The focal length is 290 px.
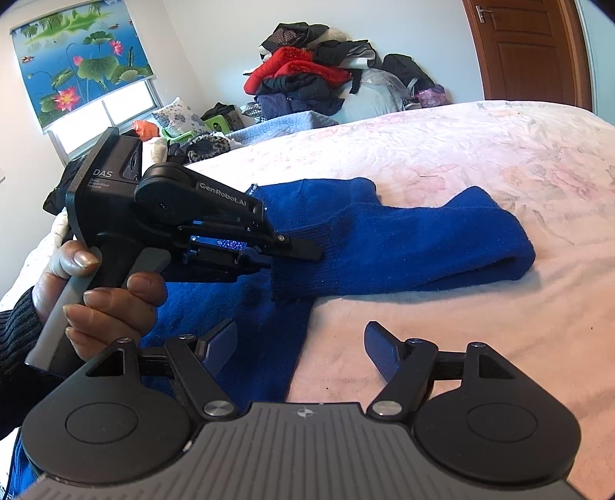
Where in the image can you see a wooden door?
[526,49]

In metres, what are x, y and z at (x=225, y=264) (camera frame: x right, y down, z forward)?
(-0.060, 0.005, 0.213)

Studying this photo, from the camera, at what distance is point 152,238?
0.550 ft

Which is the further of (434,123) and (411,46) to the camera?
(411,46)

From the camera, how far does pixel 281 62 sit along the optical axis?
56.07 inches

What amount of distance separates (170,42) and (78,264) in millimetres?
3242

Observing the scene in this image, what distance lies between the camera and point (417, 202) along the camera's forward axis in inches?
11.03

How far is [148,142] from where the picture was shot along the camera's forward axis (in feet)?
2.77

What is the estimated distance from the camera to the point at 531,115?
14.04 inches

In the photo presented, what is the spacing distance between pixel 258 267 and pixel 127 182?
0.12 meters

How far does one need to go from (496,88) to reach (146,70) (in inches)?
118.34

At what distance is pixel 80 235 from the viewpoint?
0.14 metres

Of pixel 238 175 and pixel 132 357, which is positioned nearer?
pixel 132 357

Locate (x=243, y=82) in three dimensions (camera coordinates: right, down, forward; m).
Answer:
(-0.579, -1.670, 2.318)

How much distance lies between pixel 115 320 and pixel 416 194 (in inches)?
11.81

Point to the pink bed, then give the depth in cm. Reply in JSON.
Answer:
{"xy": [480, 154], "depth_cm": 31.5}

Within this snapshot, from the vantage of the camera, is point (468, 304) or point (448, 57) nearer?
point (468, 304)

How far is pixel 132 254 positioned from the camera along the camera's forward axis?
0.16m

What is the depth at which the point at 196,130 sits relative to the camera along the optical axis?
2111 millimetres
